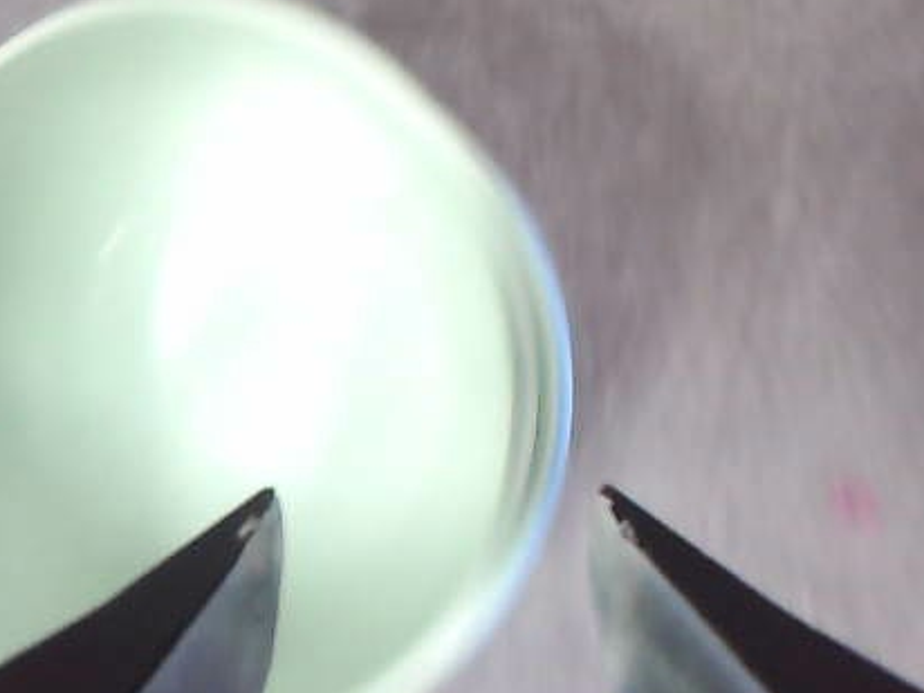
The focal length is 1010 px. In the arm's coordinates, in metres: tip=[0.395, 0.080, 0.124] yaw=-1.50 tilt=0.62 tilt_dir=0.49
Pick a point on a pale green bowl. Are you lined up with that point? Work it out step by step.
Pale green bowl: pixel (185, 261)
Where the gripper would land, going straight down: (515, 515)
Offset right in the image ≈ -0.087 m
Offset up in the image ≈ 0.059 m
Image right, in the arm's axes = (cos(yaw), sin(yaw)) = (cos(-1.50), sin(-1.50)) = (0.071, -0.997)
Image up, in the arm's axes = (-sin(yaw), cos(yaw)) = (0.997, 0.071)
Move = offset right × image right + offset up × image up = -0.087 × (0.071, -0.997) + 0.059 × (0.997, 0.071) = (0.053, 0.091) m
Goal = tip + move = (0.395, 0.080) + (0.053, 0.091) = (0.448, 0.171) m
Length of the move = √(0.053² + 0.091²) = 0.105 m
Lined up (within 0.02 m)? 0.105 ≥ 0.02, so no
